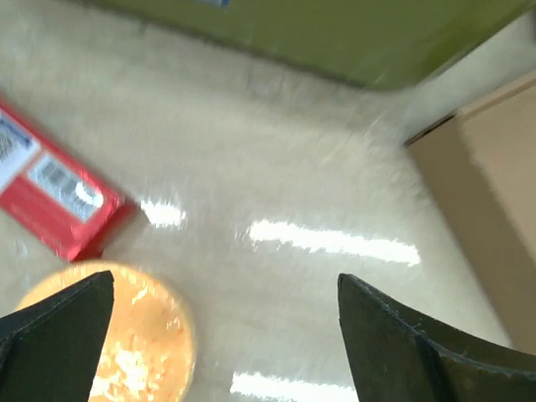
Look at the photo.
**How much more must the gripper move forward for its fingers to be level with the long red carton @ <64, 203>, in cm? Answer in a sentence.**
Measured along the approach axis, the fingertips are short of the long red carton @ <64, 203> by 7.1 cm.

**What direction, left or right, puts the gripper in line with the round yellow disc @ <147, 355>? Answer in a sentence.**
Relative to the gripper, the round yellow disc @ <147, 355> is on the left.

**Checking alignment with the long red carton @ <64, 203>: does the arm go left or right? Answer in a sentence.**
Relative to my fingers, the long red carton @ <64, 203> is on my left.

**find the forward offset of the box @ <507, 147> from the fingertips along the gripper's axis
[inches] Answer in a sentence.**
Measured along the approach axis, the fingertips are short of the box @ <507, 147> by 5.8 in.

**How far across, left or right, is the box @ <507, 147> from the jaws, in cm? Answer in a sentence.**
The lateral offset of the box @ <507, 147> from the gripper fingertips is 20.5 cm to the right.

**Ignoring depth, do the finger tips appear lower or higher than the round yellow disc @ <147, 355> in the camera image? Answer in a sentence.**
In the camera image, the finger tips appear higher than the round yellow disc @ <147, 355>.

